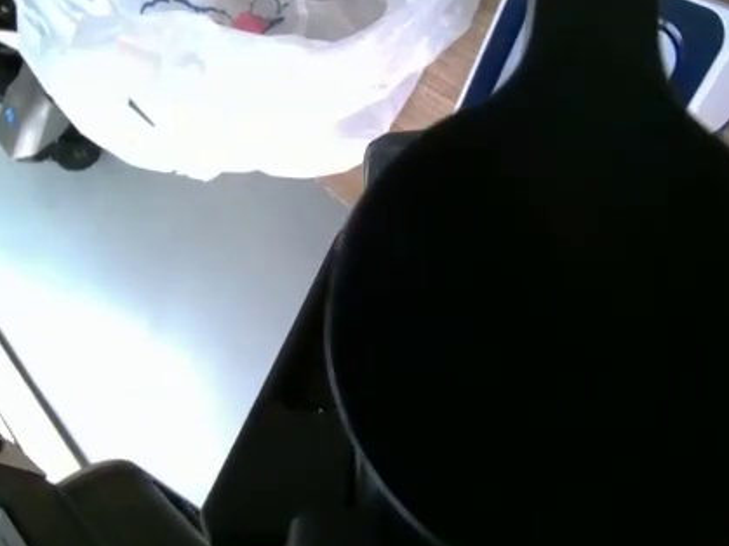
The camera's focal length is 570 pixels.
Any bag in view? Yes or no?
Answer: Yes.
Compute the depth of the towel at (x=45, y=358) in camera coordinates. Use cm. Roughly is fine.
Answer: I can't find the towel in this picture.
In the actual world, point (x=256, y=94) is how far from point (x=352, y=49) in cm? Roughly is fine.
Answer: 5 cm.
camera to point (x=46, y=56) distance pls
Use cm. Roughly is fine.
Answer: 29 cm.
